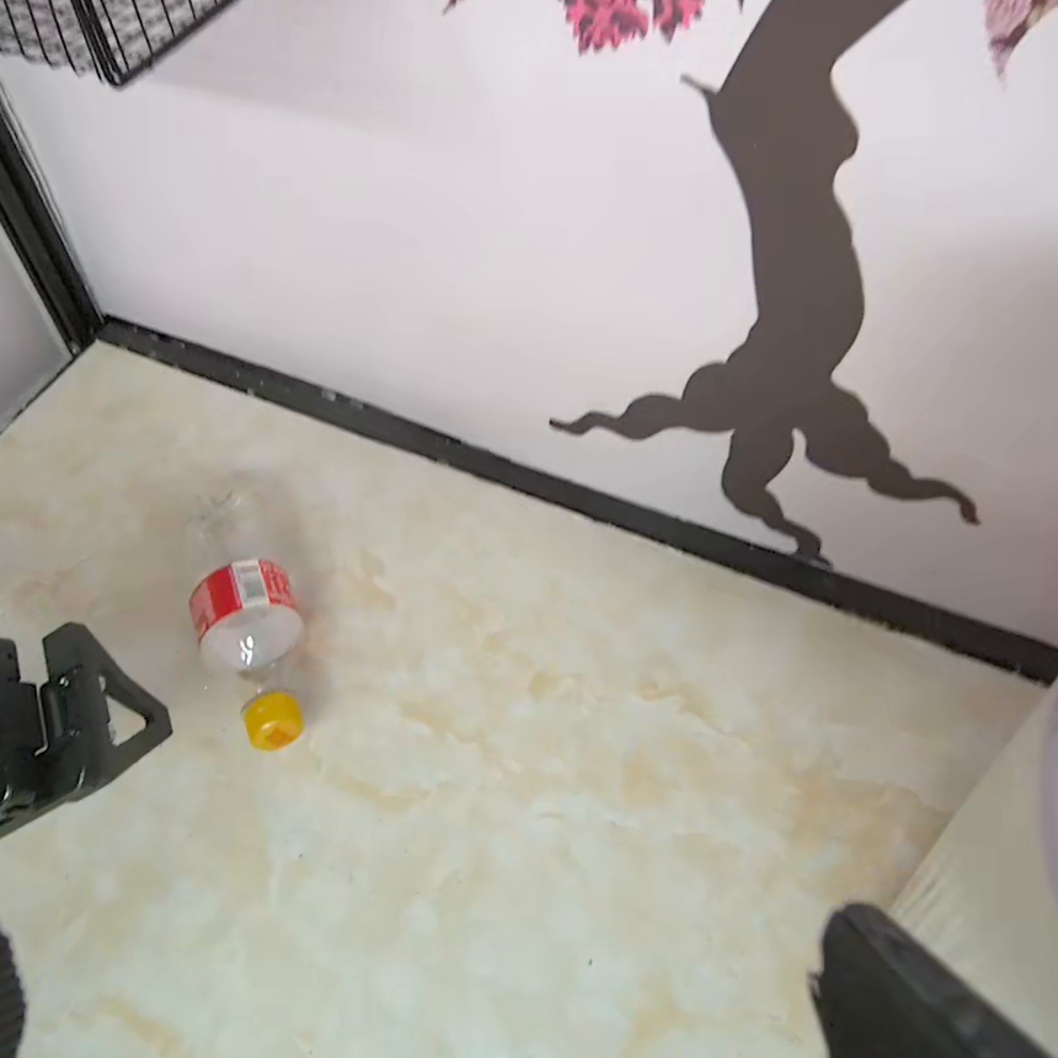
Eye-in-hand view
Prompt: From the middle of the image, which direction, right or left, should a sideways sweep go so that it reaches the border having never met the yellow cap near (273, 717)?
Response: right

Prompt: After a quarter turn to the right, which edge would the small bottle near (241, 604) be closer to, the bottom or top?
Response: top

